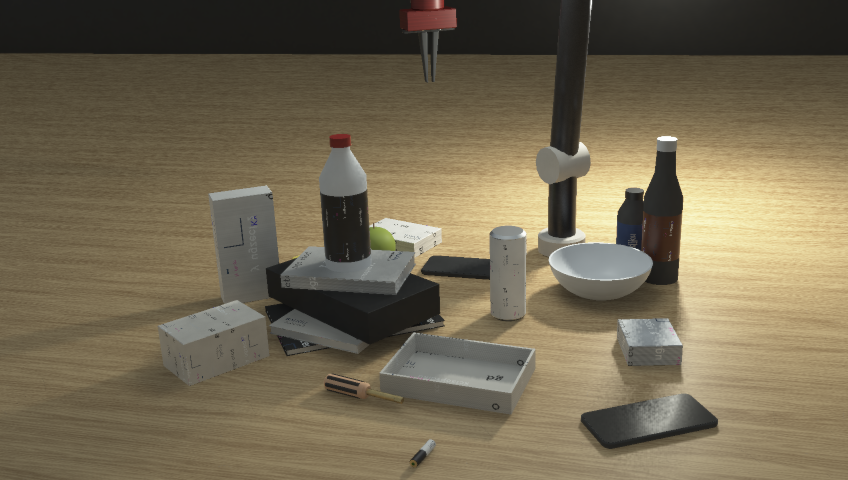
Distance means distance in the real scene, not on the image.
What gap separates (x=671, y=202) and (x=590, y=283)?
0.618 ft

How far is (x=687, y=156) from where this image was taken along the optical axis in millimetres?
2141

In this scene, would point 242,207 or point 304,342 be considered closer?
point 304,342

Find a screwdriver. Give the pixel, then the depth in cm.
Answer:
[356,388], 112.7 cm

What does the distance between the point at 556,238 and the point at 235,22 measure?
2.74 metres

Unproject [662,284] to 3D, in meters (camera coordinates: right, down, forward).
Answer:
(0.379, 0.071, 1.435)

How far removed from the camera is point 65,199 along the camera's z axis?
198.9 centimetres

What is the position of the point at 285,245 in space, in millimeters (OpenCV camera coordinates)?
(-256, 10, 1666)

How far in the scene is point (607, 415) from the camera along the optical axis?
3.489 feet

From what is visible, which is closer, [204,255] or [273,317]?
[273,317]

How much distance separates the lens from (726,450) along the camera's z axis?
1002 millimetres

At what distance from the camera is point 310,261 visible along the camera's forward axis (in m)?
1.34

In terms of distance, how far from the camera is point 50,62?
391.3 centimetres

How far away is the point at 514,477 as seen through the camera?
96.9 cm

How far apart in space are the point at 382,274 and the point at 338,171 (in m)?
0.16

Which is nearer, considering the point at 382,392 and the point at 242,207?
the point at 382,392

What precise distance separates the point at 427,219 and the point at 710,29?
2.14 metres

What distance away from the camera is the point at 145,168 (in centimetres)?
221.1
